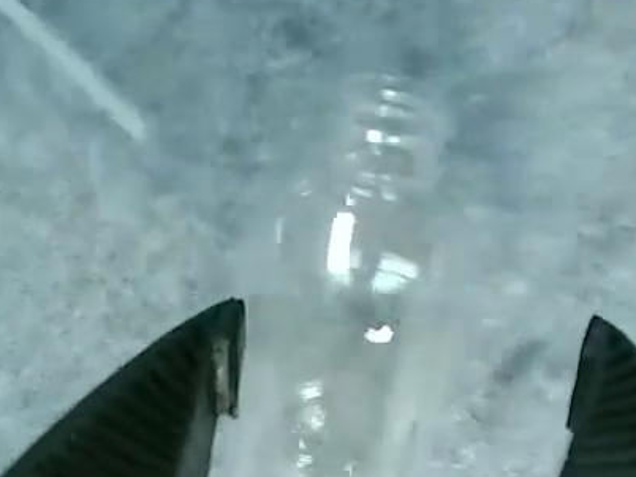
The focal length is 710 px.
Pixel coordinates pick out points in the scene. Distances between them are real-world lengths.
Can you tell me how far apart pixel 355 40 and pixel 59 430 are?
3.15 inches

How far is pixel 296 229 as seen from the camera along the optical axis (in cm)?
14.8

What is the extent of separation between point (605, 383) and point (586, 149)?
0.050 metres

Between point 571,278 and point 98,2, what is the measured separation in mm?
107

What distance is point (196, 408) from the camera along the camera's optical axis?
4.10 inches

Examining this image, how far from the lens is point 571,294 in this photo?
0.489 ft

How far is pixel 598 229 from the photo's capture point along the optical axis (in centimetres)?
14.1

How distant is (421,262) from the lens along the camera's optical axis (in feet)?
0.489

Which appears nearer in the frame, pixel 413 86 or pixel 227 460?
pixel 413 86

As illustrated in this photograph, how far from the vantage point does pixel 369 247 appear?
148mm

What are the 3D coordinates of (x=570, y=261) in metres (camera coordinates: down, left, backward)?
(0.005, -0.051, -0.145)

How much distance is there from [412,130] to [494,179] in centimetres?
1.9

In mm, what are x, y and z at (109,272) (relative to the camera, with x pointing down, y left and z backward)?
(7, 46, -157)

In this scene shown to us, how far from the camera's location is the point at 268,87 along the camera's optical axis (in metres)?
0.133

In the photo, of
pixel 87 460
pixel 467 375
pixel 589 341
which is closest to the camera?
pixel 87 460

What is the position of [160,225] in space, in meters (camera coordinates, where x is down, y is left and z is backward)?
(-0.003, 0.033, -0.150)

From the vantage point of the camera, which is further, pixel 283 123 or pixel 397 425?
pixel 397 425

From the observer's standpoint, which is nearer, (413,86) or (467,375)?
(413,86)

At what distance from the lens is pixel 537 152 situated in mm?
135

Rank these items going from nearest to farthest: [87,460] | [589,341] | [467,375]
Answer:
[87,460] < [589,341] < [467,375]

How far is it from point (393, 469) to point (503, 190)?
0.079m

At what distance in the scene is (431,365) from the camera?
16.2 centimetres

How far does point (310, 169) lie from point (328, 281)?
0.027 metres
